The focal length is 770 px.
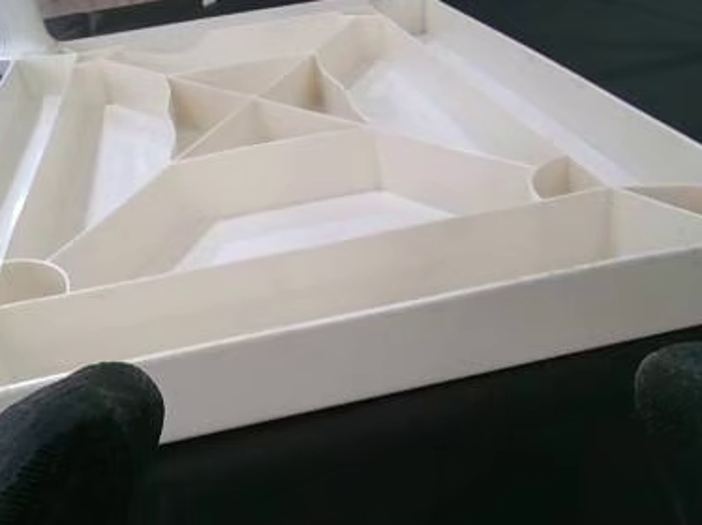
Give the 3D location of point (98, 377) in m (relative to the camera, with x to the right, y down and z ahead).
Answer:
(-0.030, 0.014, 0.092)

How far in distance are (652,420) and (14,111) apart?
515mm

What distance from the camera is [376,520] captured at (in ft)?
0.906

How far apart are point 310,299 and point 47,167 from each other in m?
0.212

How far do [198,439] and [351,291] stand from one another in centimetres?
8.1

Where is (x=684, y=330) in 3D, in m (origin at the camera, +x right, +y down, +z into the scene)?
(0.121, 0.025, 0.275)

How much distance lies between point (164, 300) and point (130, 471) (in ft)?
0.671

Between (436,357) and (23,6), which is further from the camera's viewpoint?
(23,6)

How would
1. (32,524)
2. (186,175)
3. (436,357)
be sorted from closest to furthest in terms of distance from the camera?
1. (32,524)
2. (436,357)
3. (186,175)

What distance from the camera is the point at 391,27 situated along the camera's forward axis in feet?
1.970

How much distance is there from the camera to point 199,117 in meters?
0.506

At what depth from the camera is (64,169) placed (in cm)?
43.8

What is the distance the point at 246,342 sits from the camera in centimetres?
24.6

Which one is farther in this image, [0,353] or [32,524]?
[0,353]

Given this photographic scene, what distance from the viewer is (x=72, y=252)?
319 mm

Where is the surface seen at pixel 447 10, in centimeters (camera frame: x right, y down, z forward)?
(7.8, -19.9, 61.6)

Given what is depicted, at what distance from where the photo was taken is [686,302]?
270 millimetres

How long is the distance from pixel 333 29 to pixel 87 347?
43.1 cm

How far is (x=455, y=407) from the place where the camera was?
27.2 centimetres

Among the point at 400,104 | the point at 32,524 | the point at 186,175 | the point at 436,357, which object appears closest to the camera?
the point at 32,524

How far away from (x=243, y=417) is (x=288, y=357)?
0.091 ft

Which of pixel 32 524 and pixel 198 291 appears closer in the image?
pixel 32 524

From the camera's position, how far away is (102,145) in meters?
0.500
